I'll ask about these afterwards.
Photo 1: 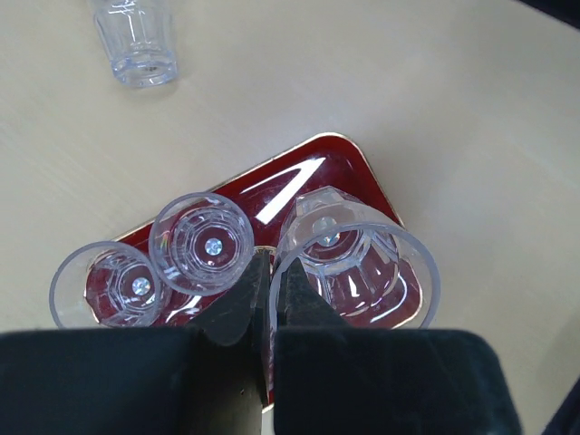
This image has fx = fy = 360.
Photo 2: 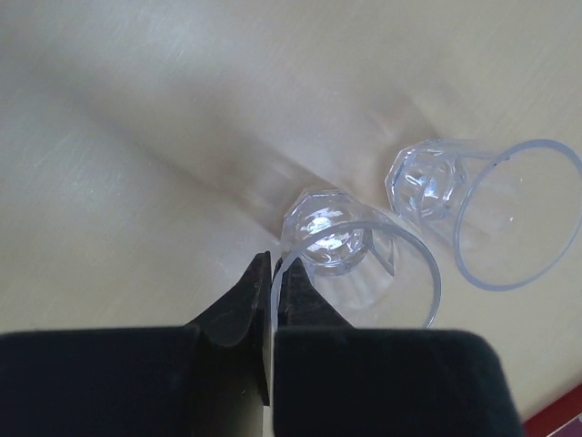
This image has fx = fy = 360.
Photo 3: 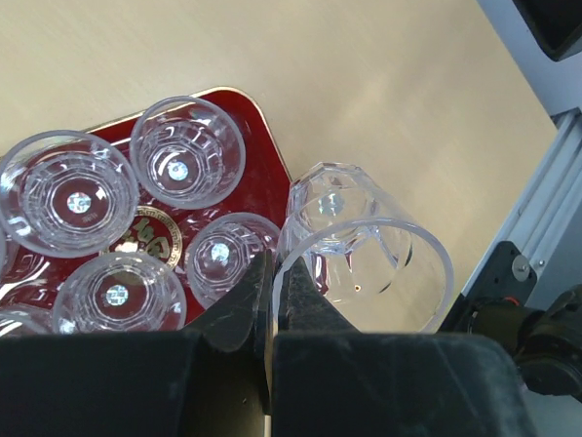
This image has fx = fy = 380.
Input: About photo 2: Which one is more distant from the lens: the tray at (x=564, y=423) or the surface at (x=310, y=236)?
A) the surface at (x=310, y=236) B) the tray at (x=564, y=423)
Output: B)
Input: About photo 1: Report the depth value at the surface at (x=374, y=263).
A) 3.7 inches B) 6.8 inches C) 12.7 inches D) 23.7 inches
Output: B)
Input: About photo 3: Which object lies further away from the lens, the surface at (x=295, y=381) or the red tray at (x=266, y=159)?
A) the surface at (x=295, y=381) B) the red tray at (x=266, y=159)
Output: B)
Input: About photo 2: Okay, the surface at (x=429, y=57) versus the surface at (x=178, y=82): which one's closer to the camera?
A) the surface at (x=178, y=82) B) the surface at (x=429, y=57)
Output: A)
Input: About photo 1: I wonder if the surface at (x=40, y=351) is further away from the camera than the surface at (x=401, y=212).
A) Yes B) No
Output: B)
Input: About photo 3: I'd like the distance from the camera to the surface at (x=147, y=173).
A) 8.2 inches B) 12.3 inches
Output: A)
